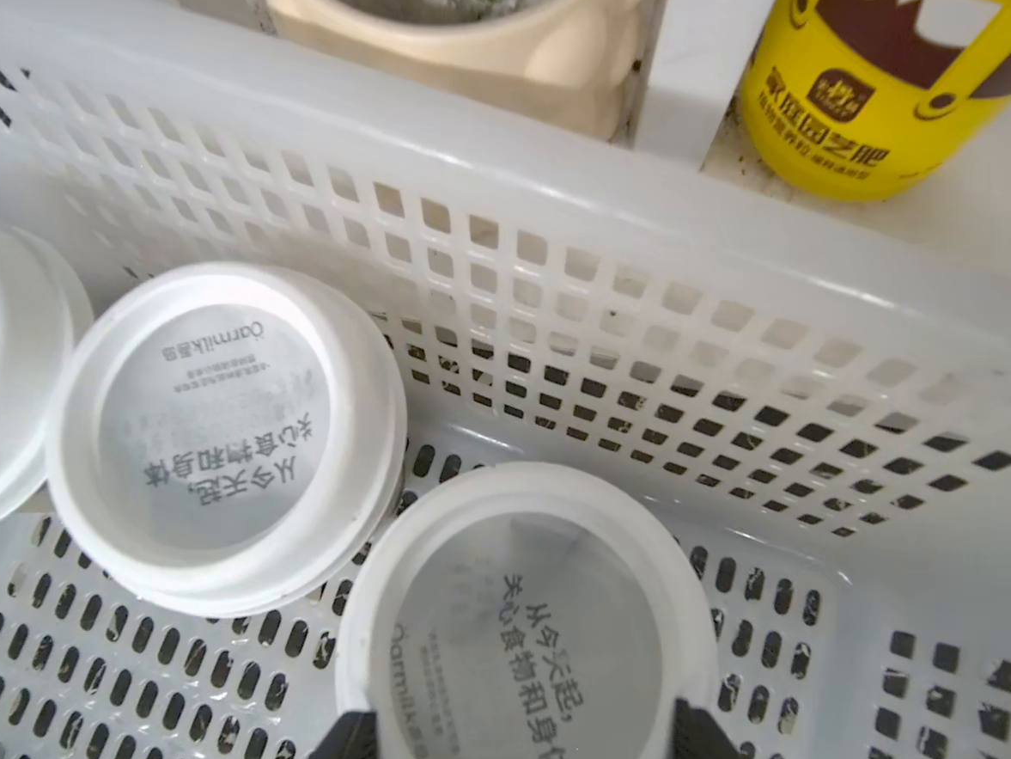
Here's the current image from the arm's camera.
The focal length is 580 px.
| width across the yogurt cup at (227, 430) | 69 millimetres |
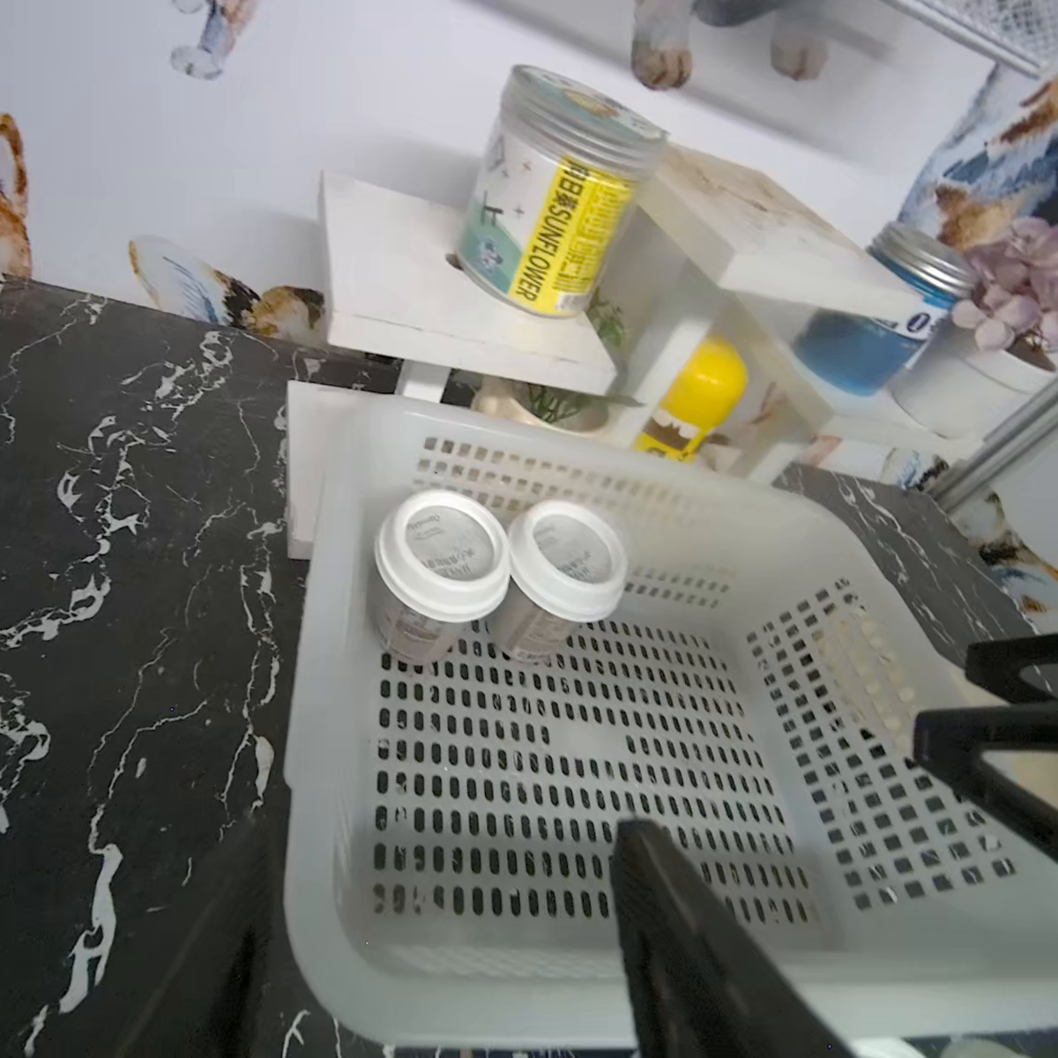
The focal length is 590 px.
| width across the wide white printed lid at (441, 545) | 68 millimetres |
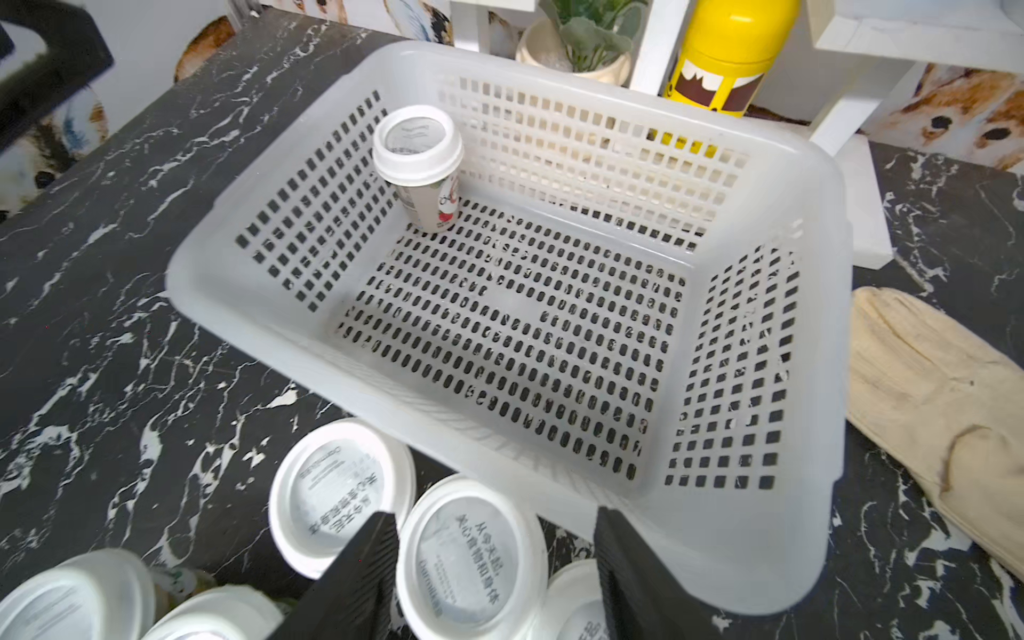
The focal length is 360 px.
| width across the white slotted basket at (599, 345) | 357 millimetres |
